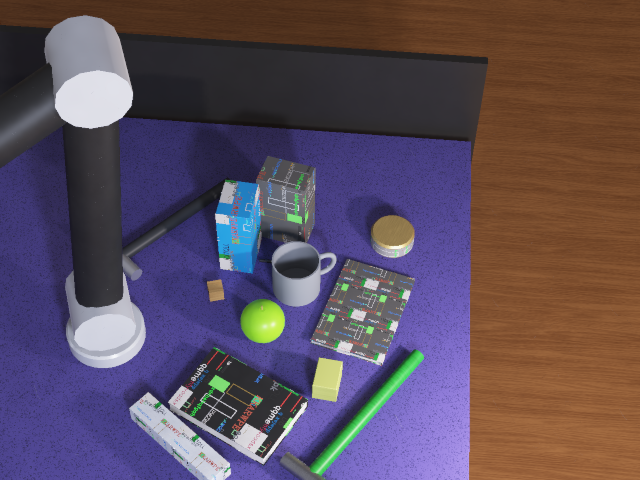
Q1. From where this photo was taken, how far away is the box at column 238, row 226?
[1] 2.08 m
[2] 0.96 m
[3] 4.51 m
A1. 1

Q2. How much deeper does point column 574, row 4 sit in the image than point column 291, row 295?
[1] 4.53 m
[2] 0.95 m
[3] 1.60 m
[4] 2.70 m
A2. 3

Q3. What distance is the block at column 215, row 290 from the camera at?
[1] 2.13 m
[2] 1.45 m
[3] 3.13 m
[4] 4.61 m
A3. 1

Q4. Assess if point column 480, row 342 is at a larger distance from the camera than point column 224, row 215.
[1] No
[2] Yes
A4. 2

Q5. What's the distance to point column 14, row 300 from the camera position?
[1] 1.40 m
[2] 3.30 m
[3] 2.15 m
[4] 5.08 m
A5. 3

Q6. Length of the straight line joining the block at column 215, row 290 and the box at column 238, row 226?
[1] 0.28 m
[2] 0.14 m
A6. 2

